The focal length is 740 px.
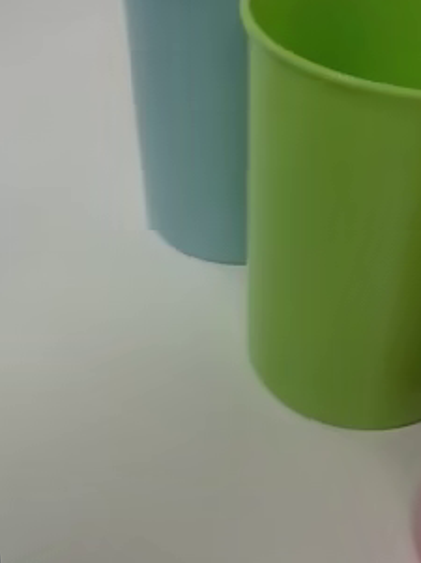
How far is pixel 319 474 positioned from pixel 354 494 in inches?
0.93

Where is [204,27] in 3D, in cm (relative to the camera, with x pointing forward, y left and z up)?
(43.8, 0.2, 14.5)

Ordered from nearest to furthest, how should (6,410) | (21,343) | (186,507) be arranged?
1. (186,507)
2. (6,410)
3. (21,343)

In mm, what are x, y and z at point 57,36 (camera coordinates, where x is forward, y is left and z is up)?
(847, 166, 265)

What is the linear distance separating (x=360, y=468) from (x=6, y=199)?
1.192ft

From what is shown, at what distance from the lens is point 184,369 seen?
1.565 ft

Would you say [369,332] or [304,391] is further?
[304,391]

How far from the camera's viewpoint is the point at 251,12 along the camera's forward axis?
0.360 metres

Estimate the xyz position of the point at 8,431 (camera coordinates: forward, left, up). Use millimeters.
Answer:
(441, 120, -89)

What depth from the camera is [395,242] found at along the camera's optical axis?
341 millimetres

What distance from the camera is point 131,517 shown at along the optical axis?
1.301ft

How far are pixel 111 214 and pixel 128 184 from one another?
0.043 m

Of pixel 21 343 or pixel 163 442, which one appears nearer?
pixel 163 442

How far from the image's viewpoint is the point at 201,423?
1.455 feet

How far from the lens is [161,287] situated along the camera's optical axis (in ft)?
1.763

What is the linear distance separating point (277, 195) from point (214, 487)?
0.548ft

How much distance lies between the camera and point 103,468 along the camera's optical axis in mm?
420

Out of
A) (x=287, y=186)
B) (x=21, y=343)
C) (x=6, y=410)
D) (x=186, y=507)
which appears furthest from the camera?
(x=21, y=343)

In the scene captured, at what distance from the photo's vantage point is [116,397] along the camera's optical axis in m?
0.459

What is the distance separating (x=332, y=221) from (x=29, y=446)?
22.2cm

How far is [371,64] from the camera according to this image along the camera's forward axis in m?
0.444

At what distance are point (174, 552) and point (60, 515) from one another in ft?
0.219

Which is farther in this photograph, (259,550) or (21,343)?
(21,343)
